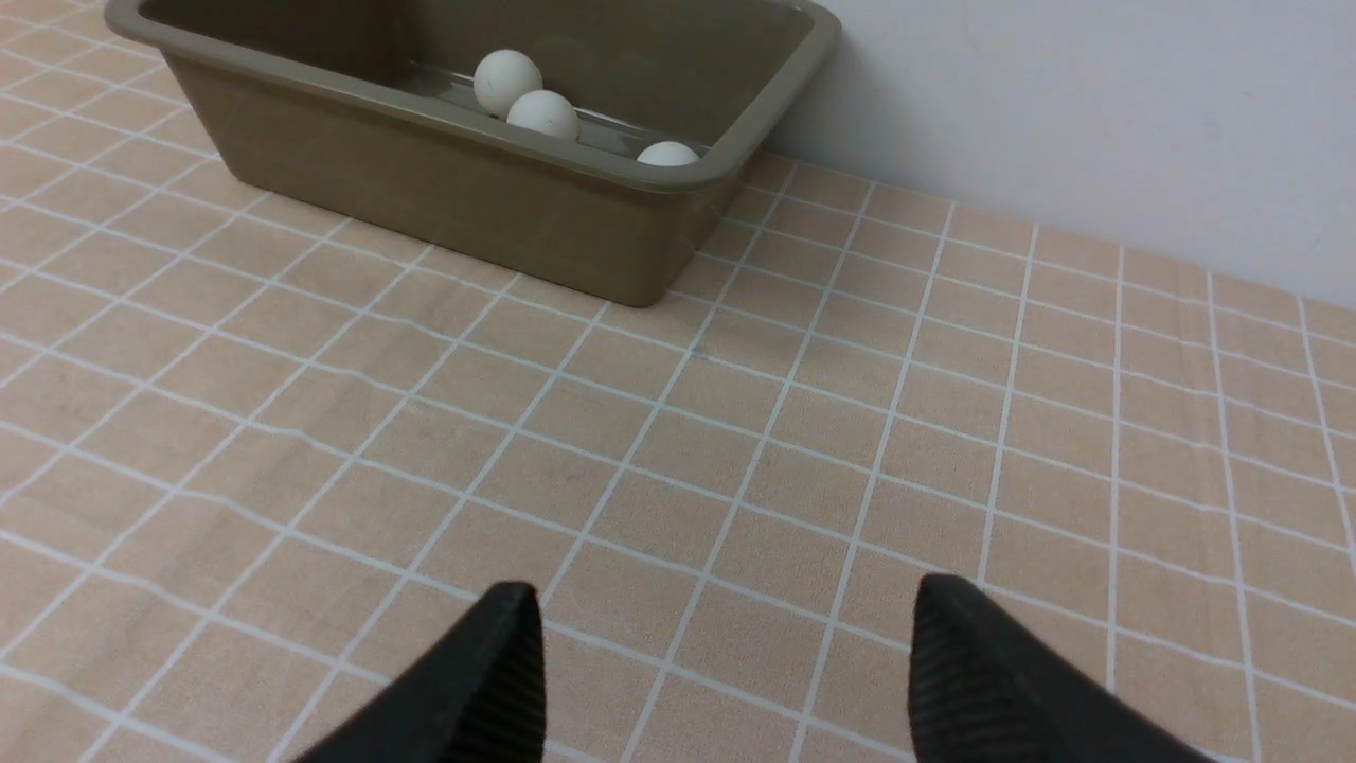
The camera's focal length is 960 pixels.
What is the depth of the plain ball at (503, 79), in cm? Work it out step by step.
Physical span ≈ 3.8 cm
Endpoints: (477, 99), (530, 60)
Span in pixels = √((530 - 477)² + (99 - 60)²) = 66 px
Depth = focal length · physical span / span in pixels = 960 · 3.8 / 66 = 55.3 cm
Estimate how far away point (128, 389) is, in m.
0.39
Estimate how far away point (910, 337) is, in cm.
46.9
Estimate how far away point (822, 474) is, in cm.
39.4
